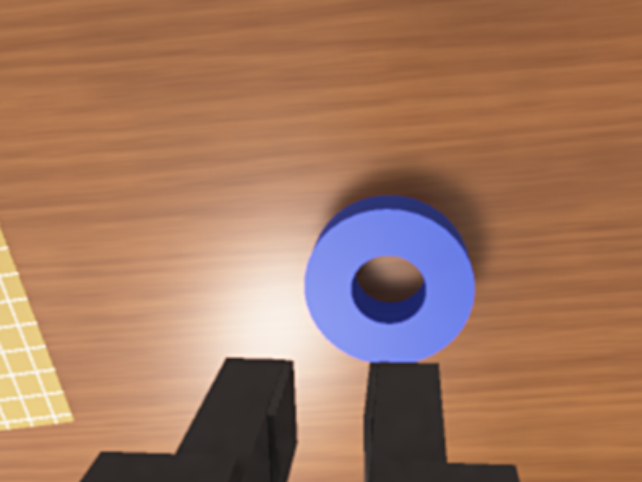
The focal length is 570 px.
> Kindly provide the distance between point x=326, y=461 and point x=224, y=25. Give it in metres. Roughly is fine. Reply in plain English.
The 3D distance between point x=326, y=461 and point x=224, y=25 comes to 0.22 metres.
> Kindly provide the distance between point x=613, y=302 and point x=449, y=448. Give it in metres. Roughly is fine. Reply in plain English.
The 3D distance between point x=613, y=302 and point x=449, y=448 comes to 0.11 metres.
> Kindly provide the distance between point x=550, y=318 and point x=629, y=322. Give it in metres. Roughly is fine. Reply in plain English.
The 3D distance between point x=550, y=318 and point x=629, y=322 comes to 0.04 metres.
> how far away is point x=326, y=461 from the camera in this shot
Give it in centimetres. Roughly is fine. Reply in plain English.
The range from the camera to point x=326, y=461 is 30 centimetres.
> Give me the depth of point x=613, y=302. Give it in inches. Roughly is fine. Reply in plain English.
Point x=613, y=302 is at a depth of 10 inches.
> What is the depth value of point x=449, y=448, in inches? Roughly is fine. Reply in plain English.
Along the camera's viewing axis, point x=449, y=448 is 11 inches out.
